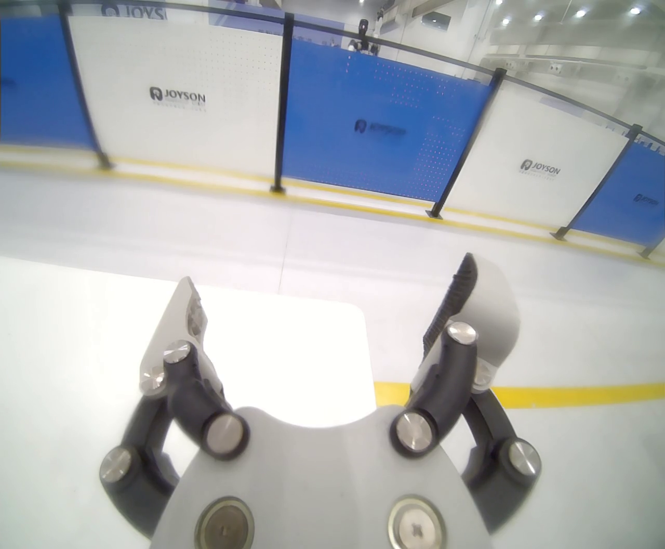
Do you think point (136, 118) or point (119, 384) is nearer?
point (119, 384)

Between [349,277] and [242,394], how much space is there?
116.4 centimetres

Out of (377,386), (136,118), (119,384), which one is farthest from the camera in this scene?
(136,118)

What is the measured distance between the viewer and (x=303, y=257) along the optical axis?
1542mm

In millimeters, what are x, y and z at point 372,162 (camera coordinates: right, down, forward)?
(337, -805, 2034)

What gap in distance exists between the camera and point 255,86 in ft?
5.496

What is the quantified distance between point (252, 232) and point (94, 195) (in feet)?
3.872

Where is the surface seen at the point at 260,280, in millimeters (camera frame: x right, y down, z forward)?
(-384, 100, 1349)

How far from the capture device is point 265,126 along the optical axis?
72.56 inches

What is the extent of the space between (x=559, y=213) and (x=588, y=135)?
76.4 cm

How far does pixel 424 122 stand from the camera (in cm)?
184.8

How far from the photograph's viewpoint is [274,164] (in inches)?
79.69

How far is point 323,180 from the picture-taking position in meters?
2.124

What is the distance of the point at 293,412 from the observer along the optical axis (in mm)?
339

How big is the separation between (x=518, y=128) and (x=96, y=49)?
3071 mm

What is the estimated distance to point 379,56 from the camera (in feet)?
5.214

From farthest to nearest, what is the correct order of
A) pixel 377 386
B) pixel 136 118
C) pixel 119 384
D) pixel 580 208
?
pixel 580 208
pixel 136 118
pixel 377 386
pixel 119 384

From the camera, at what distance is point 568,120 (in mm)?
1834

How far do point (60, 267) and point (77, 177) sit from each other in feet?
6.739

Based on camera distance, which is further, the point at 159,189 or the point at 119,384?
the point at 159,189

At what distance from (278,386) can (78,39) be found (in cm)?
251.9

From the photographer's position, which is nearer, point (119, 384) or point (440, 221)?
point (119, 384)

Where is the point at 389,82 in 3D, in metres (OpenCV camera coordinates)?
(0.397, -1.230, 1.680)
